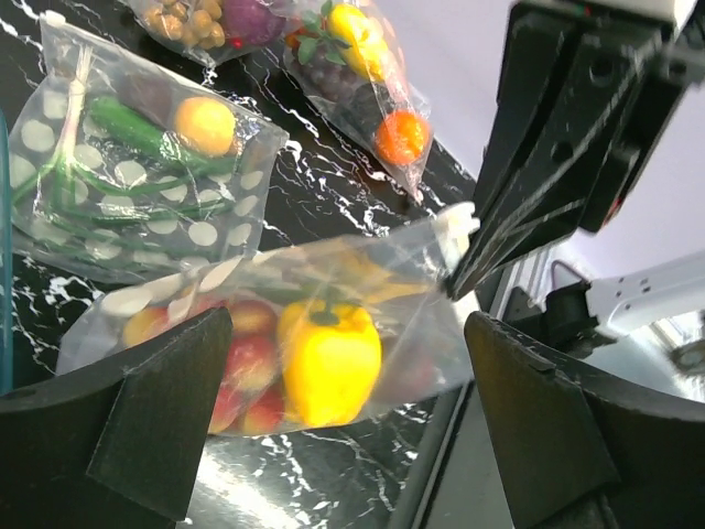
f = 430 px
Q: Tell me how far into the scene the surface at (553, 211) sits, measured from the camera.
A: 8.0 inches
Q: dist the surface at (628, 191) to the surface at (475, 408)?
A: 16.4 inches
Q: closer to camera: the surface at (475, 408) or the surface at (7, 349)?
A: The surface at (7, 349)
